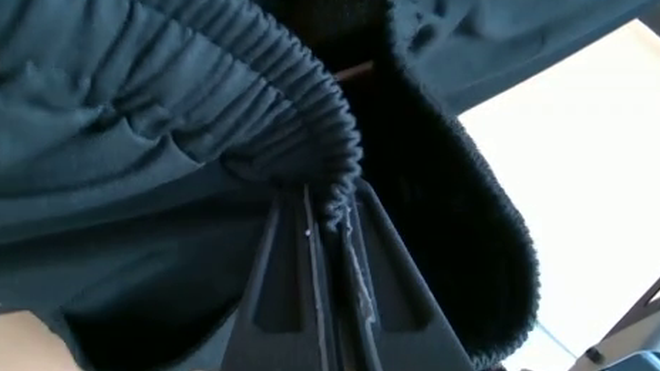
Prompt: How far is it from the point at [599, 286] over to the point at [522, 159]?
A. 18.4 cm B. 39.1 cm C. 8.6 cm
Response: B

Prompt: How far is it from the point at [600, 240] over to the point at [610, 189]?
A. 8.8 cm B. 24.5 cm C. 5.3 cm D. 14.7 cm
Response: D

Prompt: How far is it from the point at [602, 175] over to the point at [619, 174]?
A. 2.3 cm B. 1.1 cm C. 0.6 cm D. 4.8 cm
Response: D

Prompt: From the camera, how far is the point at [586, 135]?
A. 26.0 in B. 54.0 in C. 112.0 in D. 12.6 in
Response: B

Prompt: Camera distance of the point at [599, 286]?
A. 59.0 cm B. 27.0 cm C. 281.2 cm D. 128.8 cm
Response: D

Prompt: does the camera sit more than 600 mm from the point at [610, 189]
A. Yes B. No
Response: A

